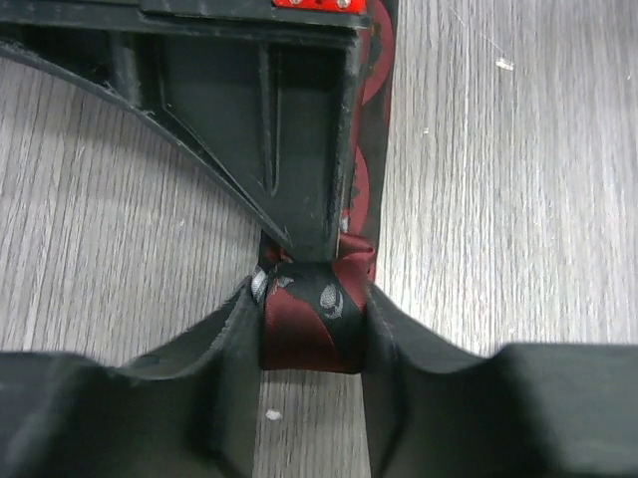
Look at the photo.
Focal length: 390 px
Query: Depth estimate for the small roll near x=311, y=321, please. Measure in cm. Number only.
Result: 12.0
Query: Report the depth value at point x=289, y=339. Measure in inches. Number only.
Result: 4.7
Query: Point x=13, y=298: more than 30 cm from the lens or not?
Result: no
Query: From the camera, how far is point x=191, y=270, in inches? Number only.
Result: 6.0
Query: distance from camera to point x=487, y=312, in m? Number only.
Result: 0.162
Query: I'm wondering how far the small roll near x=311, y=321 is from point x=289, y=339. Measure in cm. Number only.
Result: 0.9
